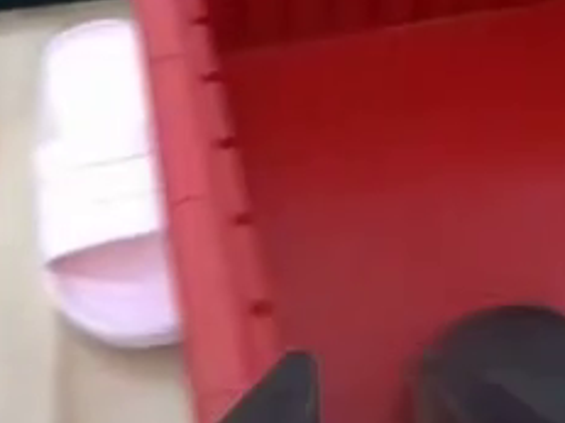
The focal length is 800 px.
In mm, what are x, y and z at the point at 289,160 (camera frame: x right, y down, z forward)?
(5, -30, 474)

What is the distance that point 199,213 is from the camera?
23.4 centimetres

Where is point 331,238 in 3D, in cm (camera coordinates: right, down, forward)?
(2.8, 1.5, 44.1)

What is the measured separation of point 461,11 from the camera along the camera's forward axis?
53.8 cm

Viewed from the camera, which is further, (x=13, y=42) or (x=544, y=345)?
(x=13, y=42)

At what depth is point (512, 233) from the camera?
43.6 cm

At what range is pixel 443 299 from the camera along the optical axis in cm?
41.5

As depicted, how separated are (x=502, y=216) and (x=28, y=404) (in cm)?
27.7

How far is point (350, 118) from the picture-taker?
19.34 inches

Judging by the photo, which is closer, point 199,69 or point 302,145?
point 199,69

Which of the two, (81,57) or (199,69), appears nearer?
(199,69)

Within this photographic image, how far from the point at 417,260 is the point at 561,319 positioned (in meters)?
0.081

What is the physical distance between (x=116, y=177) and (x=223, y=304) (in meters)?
0.232

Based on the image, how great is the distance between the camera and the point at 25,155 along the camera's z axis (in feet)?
1.699

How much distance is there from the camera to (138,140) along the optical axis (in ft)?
1.445

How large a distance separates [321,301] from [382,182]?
3.42 inches

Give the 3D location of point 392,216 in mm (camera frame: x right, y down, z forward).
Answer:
(62, 3, 447)

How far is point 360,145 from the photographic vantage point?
1.572 feet

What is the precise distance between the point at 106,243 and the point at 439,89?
0.228 meters

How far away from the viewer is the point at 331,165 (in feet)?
1.546

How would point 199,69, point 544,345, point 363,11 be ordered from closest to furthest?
point 199,69 → point 544,345 → point 363,11

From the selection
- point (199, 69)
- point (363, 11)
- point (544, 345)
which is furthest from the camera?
point (363, 11)

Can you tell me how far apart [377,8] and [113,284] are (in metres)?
0.249
